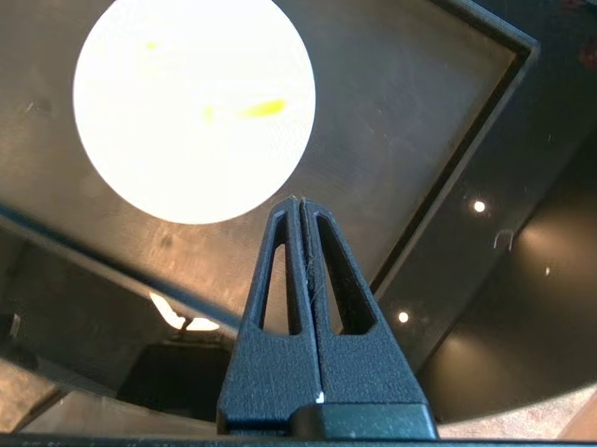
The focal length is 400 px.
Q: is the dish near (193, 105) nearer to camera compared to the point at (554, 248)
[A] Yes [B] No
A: A
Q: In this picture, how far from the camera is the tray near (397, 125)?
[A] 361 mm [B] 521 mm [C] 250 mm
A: C
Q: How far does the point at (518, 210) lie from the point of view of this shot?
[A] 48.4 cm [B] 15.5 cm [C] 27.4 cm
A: C
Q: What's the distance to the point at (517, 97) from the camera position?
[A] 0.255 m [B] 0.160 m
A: A
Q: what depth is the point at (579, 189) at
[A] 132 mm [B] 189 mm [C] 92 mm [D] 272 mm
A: D
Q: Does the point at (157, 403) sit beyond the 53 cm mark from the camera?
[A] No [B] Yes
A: A
